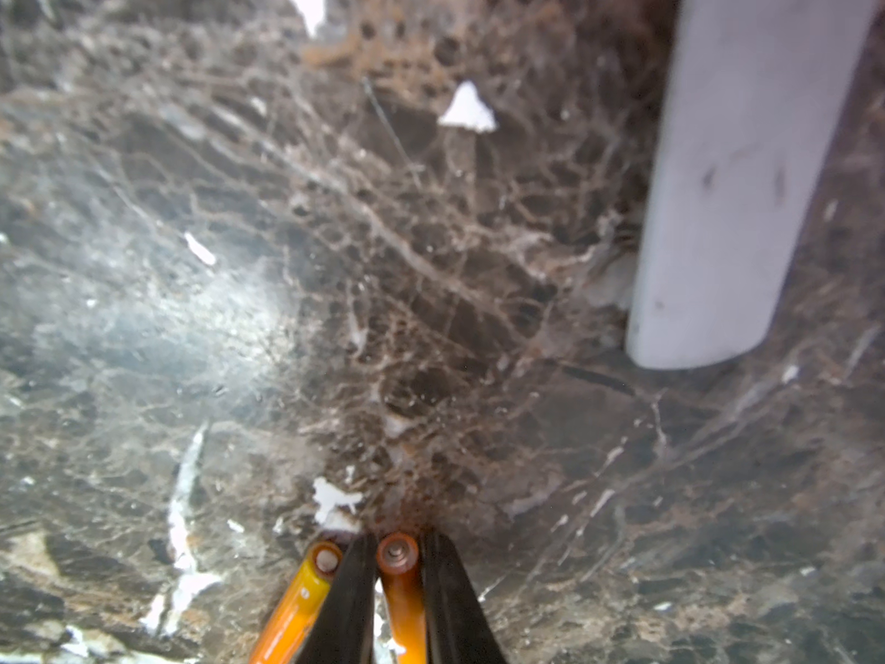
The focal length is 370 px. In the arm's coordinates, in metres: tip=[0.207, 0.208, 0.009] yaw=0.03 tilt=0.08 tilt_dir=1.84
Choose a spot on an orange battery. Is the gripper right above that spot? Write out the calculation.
Orange battery: pixel (292, 619)
Spot straight below the gripper: (393, 557)
Gap right in the image ≈ -0.025 m
Gap up in the image ≈ -0.014 m
Image right, in the arm's axes = (cos(yaw), sin(yaw)) = (cos(0.03), sin(0.03)) = (1.000, 0.030)
Image up, in the arm's axes = (-sin(yaw), cos(yaw)) = (-0.030, 1.000)
Move = gap right × image right + gap up × image up = -0.025 × (1.000, 0.030) + (-0.014) × (-0.030, 1.000) = (-0.025, -0.015) m
Target = tip + move = (0.207, 0.208) + (-0.025, -0.015) = (0.182, 0.193) m
Length of the move = √((-0.025)² + (-0.015)²) = 0.029 m
Lined up (within 0.02 m)? 0.029 ≥ 0.02, so no
